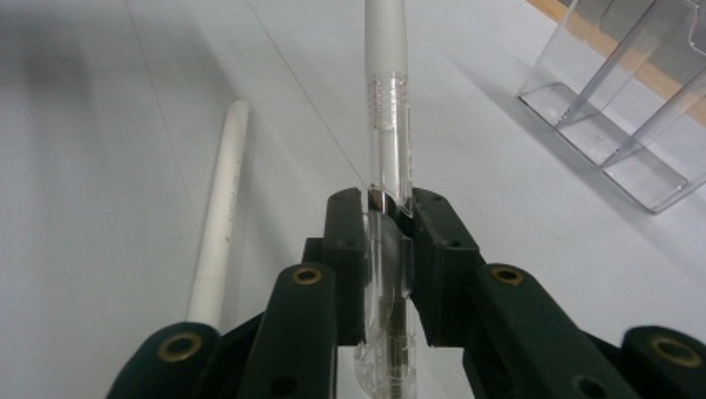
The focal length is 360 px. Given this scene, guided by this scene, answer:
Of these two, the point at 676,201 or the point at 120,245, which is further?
the point at 676,201

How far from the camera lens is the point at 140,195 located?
18.4 cm

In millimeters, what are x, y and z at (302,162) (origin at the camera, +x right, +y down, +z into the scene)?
(-29, -22, 214)

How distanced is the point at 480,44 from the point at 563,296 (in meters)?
0.239

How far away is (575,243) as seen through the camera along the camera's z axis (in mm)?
207

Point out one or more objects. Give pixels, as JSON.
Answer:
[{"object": "pen", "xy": [385, 107]}]

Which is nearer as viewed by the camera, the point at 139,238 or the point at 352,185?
the point at 139,238

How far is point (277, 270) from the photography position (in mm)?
171

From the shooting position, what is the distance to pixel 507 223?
0.208m

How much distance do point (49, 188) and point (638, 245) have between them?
324 mm

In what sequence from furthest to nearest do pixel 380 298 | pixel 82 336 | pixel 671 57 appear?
pixel 671 57 > pixel 82 336 > pixel 380 298

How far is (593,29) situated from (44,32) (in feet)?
1.185

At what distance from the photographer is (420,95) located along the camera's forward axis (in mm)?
268

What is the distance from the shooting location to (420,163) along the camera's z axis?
0.226 m

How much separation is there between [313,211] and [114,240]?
9.5 cm

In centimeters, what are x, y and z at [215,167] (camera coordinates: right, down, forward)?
(-7.3, -1.7, 19.3)

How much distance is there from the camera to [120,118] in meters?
0.212

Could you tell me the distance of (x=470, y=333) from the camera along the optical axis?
0.071m
